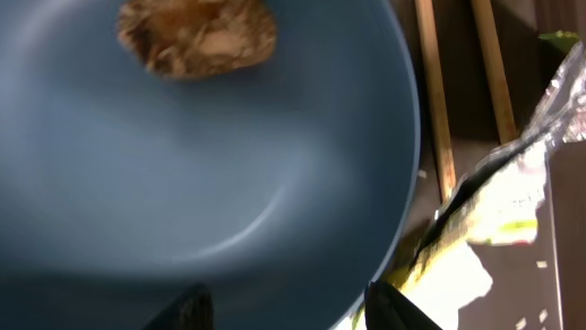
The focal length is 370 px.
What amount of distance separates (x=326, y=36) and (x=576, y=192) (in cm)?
16.6

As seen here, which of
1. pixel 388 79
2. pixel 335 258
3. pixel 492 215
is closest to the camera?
pixel 492 215

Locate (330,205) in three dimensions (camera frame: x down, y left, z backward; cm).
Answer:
(1.9, -1.8, -17.1)

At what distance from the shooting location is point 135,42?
15.0 cm

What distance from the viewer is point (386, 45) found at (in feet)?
0.44

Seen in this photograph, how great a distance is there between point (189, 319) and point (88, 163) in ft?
0.41

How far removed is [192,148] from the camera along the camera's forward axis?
175mm

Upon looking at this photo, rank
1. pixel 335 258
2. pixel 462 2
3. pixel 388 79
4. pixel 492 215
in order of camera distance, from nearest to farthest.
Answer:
pixel 492 215, pixel 388 79, pixel 335 258, pixel 462 2

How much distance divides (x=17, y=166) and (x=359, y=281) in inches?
6.11

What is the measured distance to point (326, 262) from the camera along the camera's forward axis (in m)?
0.16

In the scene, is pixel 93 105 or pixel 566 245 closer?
pixel 93 105

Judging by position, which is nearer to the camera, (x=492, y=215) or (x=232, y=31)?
(x=492, y=215)

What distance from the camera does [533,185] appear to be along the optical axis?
113mm

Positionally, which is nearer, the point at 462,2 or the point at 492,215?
the point at 492,215

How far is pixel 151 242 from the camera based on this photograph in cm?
17.6

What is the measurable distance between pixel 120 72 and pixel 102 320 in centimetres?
11.2

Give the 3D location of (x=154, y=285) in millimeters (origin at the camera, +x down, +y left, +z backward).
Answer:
(58, 67, -176)

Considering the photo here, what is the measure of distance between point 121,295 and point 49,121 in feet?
0.28

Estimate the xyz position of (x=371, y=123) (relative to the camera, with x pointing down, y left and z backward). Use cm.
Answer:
(-1.7, -3.2, -15.2)

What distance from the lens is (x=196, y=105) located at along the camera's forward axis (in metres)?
0.17

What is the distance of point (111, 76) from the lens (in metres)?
0.17

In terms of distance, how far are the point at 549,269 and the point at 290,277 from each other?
0.490 feet

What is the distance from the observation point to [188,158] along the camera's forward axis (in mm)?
176
